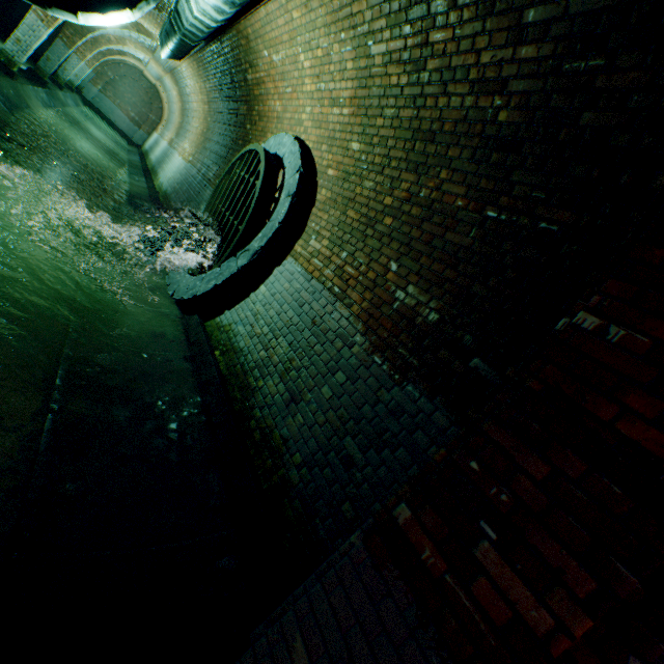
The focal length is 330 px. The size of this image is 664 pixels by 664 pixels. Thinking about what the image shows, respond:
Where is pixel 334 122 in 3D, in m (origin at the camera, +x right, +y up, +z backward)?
(0.04, 2.88, -4.57)

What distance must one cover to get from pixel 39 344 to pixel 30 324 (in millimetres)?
316

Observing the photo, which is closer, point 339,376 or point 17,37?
point 339,376

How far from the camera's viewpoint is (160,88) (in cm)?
2323

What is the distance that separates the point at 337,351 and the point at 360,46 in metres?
3.45

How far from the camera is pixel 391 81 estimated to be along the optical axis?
3475 millimetres

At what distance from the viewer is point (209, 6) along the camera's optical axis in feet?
13.7

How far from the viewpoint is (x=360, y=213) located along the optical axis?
3.91 metres

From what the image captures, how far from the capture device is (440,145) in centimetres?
304

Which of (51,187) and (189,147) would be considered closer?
(51,187)

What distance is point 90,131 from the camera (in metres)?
17.3

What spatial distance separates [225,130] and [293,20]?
5713mm

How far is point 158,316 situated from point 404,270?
3832 millimetres

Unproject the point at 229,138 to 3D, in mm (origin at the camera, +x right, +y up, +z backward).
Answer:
(-2809, 5318, -9125)

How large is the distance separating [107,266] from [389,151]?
484 centimetres

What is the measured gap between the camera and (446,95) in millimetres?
2918

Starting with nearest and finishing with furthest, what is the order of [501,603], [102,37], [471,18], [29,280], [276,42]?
[501,603] < [471,18] < [29,280] < [276,42] < [102,37]

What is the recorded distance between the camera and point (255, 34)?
5941mm

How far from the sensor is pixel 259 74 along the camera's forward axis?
6.59 meters

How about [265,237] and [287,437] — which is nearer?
[287,437]

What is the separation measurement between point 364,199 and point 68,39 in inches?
676

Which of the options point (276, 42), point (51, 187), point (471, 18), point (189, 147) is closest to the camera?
point (471, 18)

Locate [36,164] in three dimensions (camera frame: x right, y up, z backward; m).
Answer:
(-6.42, 3.65, -7.22)
